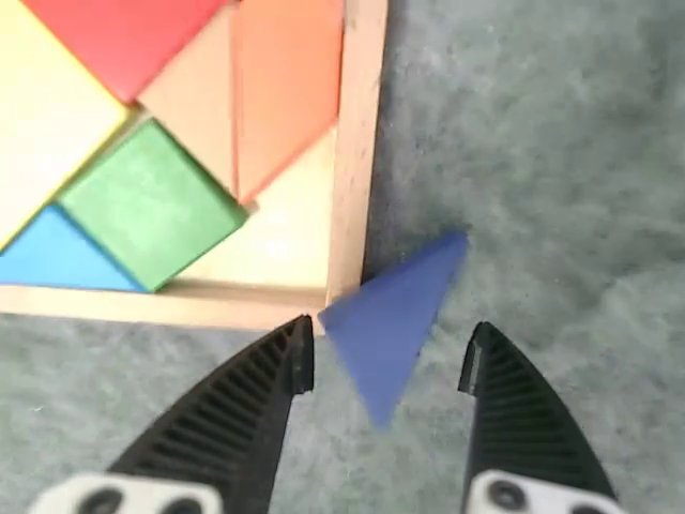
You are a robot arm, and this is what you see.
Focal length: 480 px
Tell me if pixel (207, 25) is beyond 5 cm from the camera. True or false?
true

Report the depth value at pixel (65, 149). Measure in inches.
5.1 in

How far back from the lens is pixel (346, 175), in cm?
12.9 cm

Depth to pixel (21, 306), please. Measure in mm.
146 mm

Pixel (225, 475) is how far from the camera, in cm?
7.8 cm

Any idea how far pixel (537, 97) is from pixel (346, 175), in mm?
55 mm

